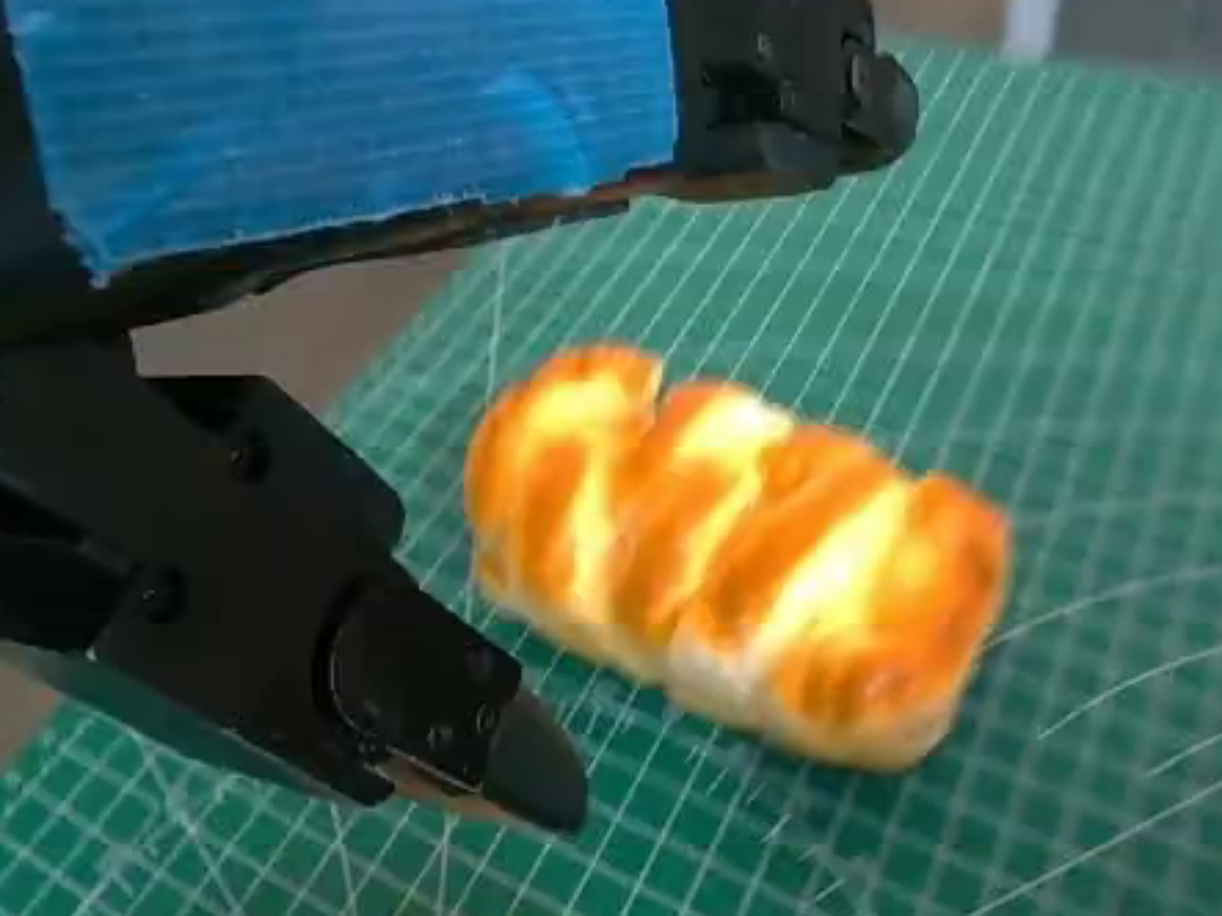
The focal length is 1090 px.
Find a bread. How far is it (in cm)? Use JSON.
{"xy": [724, 550], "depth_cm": 20.0}
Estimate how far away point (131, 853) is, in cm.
21.2
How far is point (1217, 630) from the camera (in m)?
0.21
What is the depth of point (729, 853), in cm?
19.7
